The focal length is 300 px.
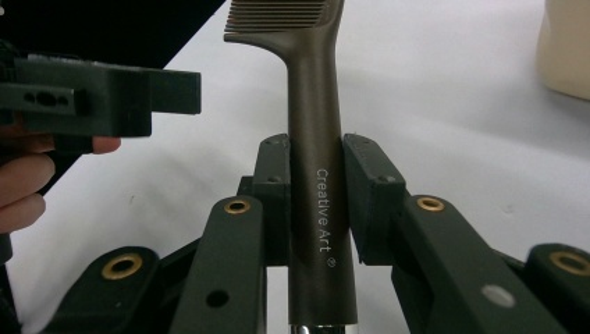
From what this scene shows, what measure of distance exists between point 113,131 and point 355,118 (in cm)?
14.6

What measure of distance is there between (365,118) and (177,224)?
6.21 inches

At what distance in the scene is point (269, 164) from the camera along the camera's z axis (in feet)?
0.269

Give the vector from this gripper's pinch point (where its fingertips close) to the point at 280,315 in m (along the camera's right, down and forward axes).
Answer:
(-0.016, 0.071, 0.044)

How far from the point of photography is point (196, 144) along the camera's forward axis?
10.79 inches

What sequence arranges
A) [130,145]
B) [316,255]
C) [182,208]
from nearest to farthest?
[316,255], [182,208], [130,145]

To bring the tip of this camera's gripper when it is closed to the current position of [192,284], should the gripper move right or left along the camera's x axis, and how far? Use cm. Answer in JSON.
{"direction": "left", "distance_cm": 2.6}

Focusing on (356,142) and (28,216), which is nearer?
(356,142)

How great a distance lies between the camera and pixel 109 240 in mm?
258

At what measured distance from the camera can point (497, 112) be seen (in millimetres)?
161

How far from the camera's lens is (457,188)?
150 millimetres

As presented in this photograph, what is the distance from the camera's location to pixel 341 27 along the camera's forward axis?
26.8cm

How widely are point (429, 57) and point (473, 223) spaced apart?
0.119 meters

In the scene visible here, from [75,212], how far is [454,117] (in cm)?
35.5

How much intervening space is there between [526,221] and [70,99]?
0.179 m

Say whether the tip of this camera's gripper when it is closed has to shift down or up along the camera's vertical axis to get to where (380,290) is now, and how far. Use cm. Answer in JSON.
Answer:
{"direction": "down", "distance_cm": 5.1}

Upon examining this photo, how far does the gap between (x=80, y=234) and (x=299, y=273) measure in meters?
0.289

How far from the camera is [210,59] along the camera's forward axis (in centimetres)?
35.3

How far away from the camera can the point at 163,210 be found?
24.6 cm

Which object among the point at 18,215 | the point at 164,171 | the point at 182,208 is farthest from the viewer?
the point at 164,171

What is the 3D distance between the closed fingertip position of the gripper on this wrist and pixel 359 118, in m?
0.104

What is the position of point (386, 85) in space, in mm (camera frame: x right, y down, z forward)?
(63, -56, 207)

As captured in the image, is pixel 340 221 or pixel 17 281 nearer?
pixel 340 221

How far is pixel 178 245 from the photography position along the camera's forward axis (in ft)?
0.709

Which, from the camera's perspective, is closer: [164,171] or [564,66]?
[564,66]

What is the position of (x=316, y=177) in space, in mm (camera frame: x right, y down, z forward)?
(6, 3, 89)

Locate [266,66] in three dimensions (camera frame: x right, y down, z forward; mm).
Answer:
(-27, -96, 288)
